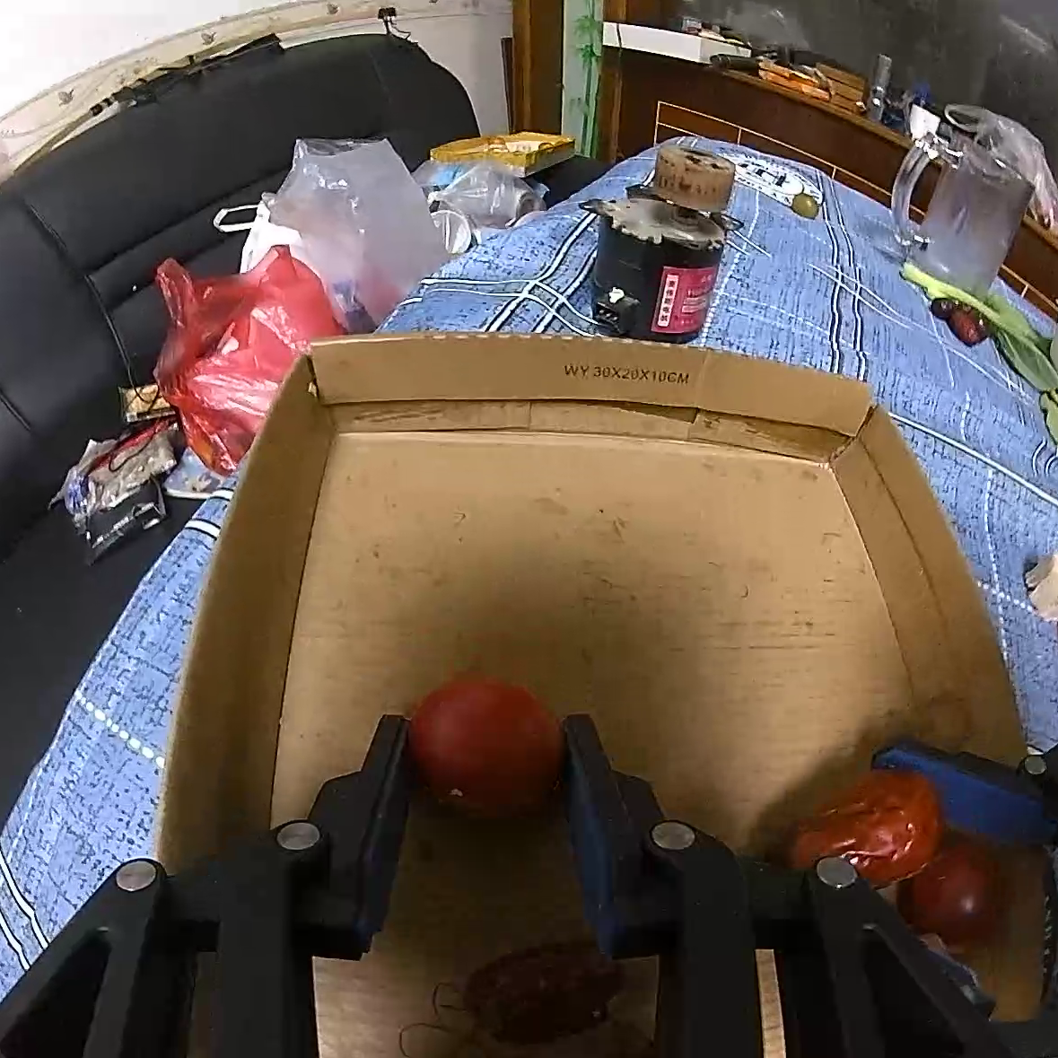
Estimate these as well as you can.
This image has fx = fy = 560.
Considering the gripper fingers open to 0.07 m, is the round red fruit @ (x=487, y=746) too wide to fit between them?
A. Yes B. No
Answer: B.
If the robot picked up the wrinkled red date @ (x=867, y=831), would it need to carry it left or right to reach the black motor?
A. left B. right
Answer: A.
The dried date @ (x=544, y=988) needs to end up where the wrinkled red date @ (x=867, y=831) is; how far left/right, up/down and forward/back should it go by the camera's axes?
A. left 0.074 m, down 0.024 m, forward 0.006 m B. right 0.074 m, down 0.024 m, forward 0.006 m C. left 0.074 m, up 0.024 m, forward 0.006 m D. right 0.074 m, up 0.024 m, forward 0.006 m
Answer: D.
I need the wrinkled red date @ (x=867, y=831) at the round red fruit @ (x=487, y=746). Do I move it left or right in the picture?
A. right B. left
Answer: B.
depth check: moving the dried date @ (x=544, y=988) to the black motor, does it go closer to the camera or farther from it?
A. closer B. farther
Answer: B.
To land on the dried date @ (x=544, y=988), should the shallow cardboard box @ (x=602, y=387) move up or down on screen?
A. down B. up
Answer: A.
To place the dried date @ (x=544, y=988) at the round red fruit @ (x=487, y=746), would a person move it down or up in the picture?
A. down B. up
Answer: B.
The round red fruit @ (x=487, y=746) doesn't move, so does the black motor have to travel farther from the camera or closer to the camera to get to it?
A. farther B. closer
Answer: B.
